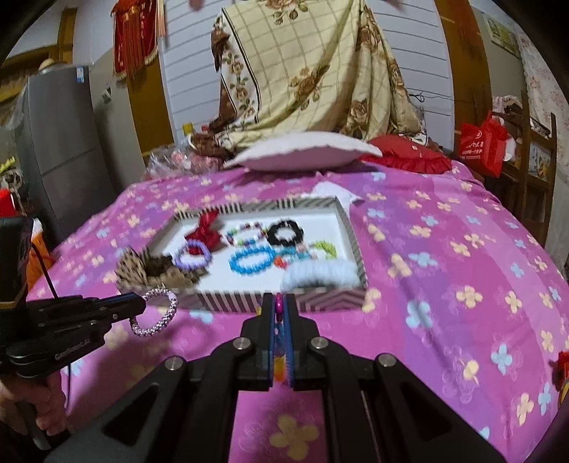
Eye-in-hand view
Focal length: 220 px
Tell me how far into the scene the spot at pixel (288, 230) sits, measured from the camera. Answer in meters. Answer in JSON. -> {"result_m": 0.372}
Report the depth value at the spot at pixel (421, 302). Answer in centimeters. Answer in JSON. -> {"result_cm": 18.9}
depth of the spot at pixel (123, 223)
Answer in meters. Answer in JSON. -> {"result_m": 0.542}
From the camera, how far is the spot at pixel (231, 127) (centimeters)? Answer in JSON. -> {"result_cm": 99.5}
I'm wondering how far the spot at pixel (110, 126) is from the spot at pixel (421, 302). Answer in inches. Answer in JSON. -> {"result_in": 82.6}
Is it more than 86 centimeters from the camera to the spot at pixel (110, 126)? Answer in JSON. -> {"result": true}
